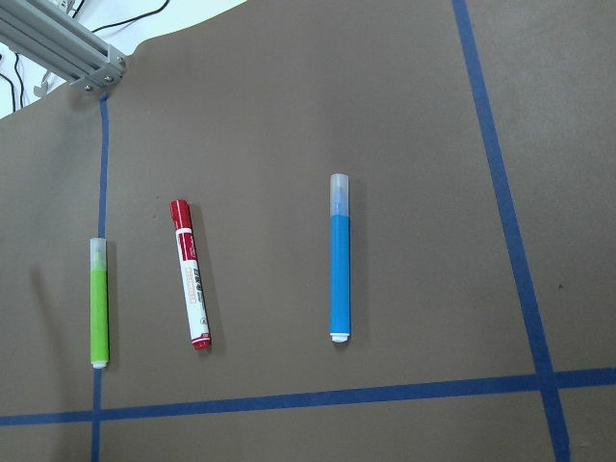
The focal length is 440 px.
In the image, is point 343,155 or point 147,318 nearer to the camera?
point 343,155

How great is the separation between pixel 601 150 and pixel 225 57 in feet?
1.16

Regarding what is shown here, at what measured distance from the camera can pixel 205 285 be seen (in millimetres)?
410

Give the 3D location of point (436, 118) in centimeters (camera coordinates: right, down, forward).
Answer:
(10.2, -8.8, 35.3)

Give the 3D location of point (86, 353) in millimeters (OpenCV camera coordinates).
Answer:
(-227, 127, 453)

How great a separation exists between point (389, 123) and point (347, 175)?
0.06 metres

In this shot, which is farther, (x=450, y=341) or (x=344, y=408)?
(x=344, y=408)

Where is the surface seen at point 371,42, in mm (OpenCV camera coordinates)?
(56, -167, 396)

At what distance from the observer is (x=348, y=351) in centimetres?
33.8

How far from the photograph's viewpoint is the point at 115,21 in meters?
0.75

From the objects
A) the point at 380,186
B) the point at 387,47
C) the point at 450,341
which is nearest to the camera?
the point at 450,341

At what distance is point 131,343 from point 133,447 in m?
0.09

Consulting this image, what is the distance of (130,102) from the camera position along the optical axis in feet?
1.69

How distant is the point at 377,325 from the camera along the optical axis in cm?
33.3

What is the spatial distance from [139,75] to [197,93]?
9.8 centimetres

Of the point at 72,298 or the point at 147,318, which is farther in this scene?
the point at 72,298

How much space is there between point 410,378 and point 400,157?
170 millimetres

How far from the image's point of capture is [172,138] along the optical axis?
1.550ft

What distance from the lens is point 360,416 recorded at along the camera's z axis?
12.72 inches

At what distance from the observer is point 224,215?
0.42 metres

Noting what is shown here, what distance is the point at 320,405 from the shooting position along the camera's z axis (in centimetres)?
33.7

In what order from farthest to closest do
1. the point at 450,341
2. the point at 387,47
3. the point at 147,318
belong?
the point at 147,318 > the point at 387,47 > the point at 450,341

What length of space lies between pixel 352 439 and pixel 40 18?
1.571ft
